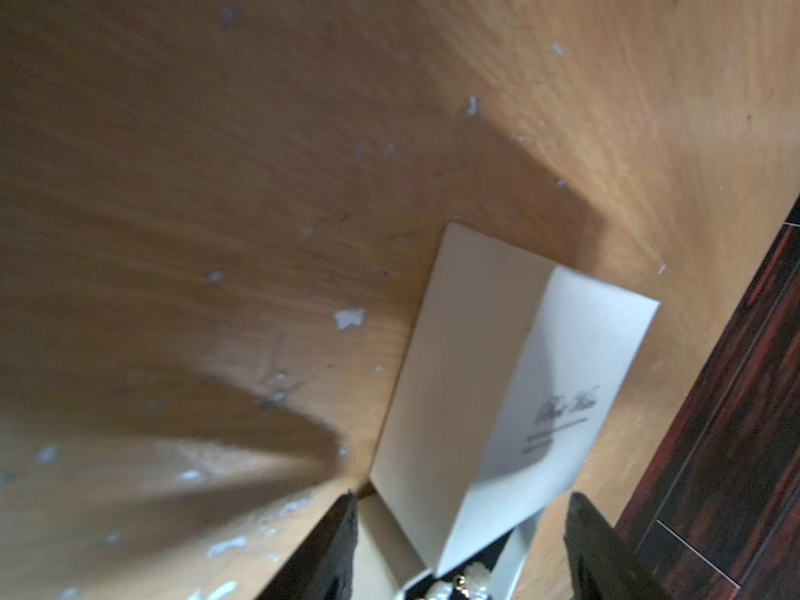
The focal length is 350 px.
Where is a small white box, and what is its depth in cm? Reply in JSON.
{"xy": [526, 338], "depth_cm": 7.6}
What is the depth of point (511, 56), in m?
0.086
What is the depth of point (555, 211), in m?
0.123
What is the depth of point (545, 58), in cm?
9.3
